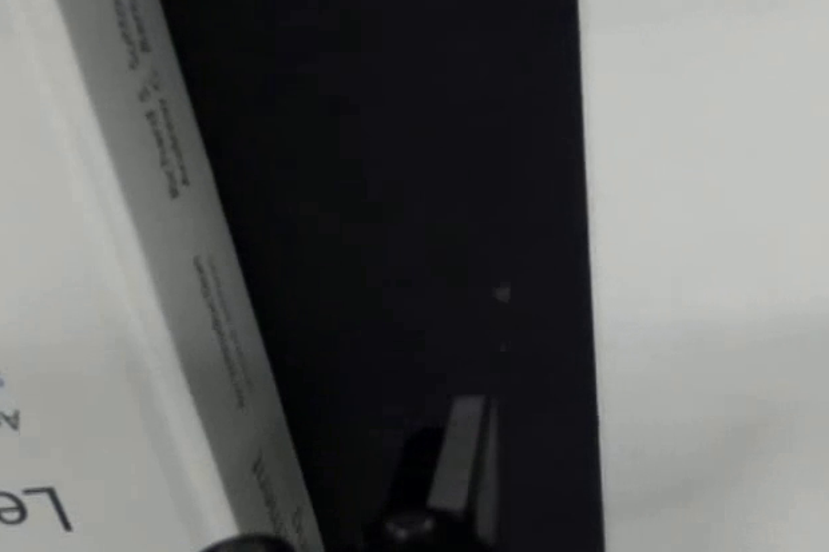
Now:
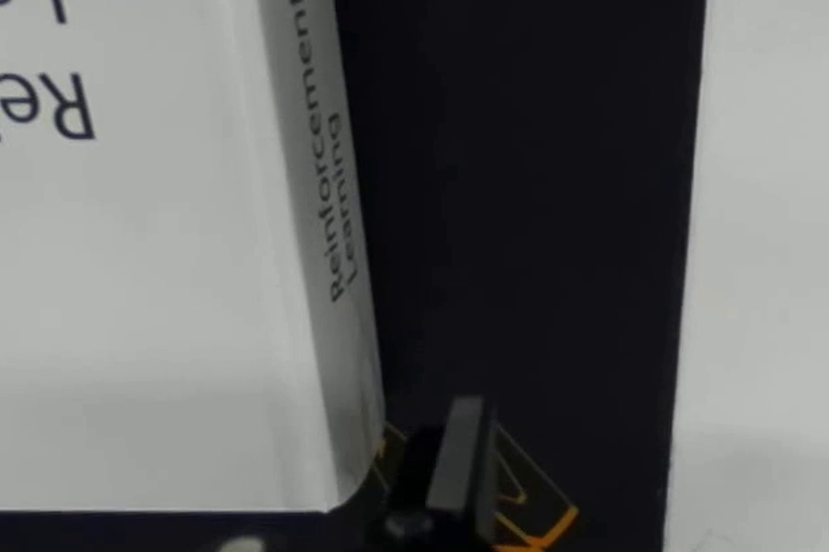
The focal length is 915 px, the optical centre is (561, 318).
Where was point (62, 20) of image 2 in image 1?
[69, 530]
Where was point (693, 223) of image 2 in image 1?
[606, 528]
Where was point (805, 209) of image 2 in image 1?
[697, 508]
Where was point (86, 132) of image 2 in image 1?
out of view
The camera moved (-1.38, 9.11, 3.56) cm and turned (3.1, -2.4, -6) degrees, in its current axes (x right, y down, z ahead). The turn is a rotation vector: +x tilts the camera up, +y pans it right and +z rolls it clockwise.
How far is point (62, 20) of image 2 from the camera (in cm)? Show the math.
In image 1: (69, 530)
Lens distortion: small
Corrected for the turn = (69, 530) rotated by (-3.1, 2.4, 6) degrees = (90, 527)
Shift in y = 527 - 20 = 507 px
Pixels from centre = 527 - 318 = 209 px
Depth = (focal length × move down - pixels from centre × move ahead) / shift = (915 × 9.11 - 209 × 3.56) / 507 = (8335.65 - 744.04) / 507 = 7591.61 / 507 = 15.0 cm
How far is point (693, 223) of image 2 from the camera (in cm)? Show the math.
In image 1: (606, 528)
Lens distortion: small
Corrected for the turn = (606, 528) rotated by (-3.1, 2.4, 6) degrees = (620, 587)
Shift in y = 587 - 223 = 364 px
Pixels from centre = 587 - 318 = 269 px
Depth = (focal length × move down - pixels from centre × move ahead) / shift = (915 × 9.11 - 269 × 3.56) / 364 = (8335.65 - 957.64) / 364 = 7378.01 / 364 = 20.3 cm
